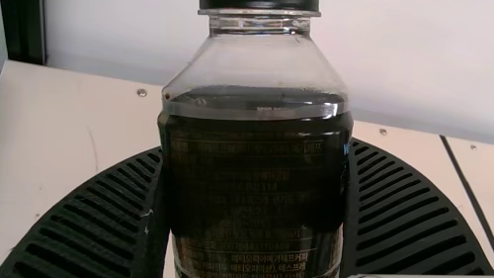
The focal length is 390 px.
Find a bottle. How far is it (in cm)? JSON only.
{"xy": [257, 123], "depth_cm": 9.8}
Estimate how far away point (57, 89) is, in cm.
53.6
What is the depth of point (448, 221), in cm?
9.3
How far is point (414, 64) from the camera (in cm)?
71.9
